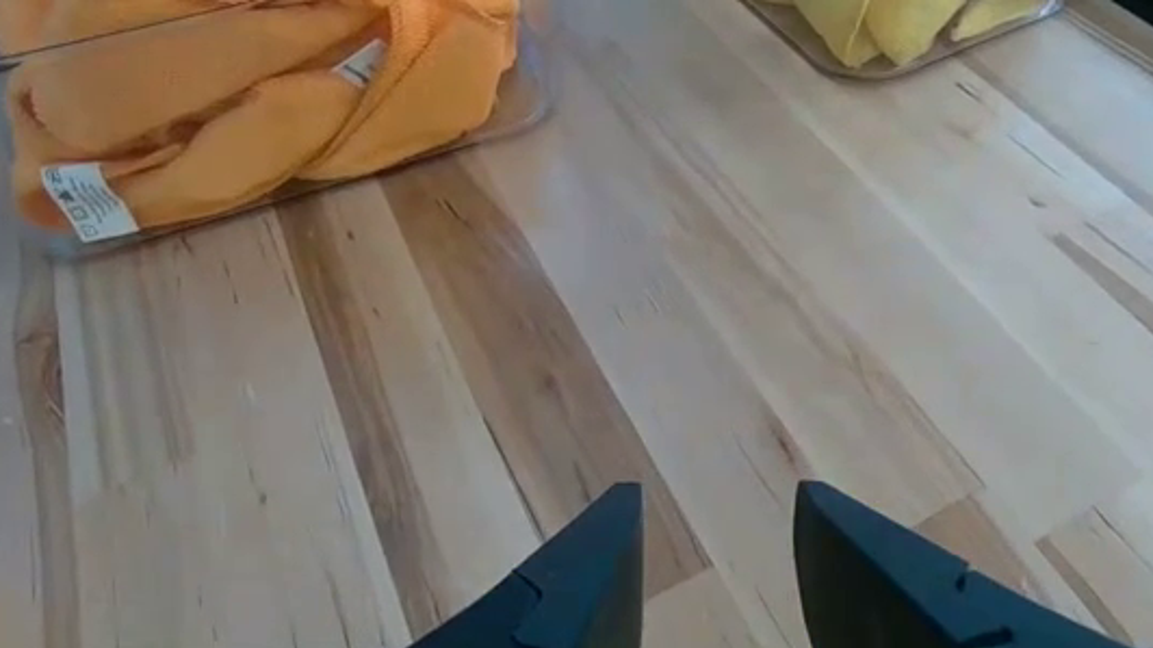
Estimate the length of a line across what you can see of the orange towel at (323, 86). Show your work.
True size: about 19.5 cm
Edges: (15, 160), (513, 41)
Apparent size = sqrt((513 - 15)^2 + (160 - 41)^2) = 512 px
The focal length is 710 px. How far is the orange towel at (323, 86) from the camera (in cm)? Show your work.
Depth = focal length * true size / apparent size = 710 * 19.5 / 512 = 27.0 cm
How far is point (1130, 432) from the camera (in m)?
0.23
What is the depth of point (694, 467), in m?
0.23
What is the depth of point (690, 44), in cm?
34.8
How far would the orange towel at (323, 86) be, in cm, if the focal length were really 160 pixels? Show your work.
Depth = focal length * true size / apparent size = 160 * 19.5 / 512 = 6.1 cm
